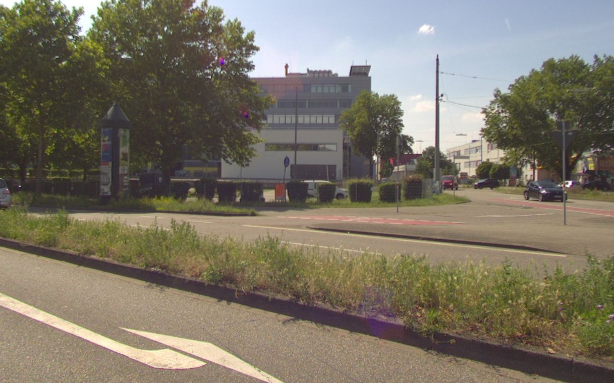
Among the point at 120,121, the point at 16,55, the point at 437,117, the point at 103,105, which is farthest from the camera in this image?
the point at 437,117

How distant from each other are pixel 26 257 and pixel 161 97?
83.0 feet

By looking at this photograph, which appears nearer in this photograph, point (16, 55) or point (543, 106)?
point (16, 55)

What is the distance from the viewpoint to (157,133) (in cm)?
3051

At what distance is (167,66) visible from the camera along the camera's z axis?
32836 mm

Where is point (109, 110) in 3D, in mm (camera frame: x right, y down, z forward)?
(-12364, -4947, 30452)

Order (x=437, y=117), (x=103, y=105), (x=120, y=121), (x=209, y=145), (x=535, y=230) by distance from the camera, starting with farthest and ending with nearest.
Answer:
1. (x=437, y=117)
2. (x=209, y=145)
3. (x=103, y=105)
4. (x=120, y=121)
5. (x=535, y=230)

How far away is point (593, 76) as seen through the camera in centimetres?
7797

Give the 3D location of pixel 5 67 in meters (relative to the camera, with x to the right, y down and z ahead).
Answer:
(-16.95, -6.74, 26.77)

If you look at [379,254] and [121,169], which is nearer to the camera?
[379,254]

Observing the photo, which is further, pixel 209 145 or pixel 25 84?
pixel 209 145

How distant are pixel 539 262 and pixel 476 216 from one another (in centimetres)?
1391

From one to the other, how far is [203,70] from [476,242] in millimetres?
26147

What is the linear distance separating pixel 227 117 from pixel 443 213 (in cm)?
1751

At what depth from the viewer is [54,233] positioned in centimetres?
901

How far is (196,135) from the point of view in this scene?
110 ft

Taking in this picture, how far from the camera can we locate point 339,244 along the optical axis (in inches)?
466

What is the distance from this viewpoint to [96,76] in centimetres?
2958

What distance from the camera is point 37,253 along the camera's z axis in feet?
28.5

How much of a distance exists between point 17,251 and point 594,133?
86.9 meters

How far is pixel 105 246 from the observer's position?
25.9 feet

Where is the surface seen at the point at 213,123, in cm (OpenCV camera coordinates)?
(-761, -535, 4022)

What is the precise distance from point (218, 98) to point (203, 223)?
20.4m
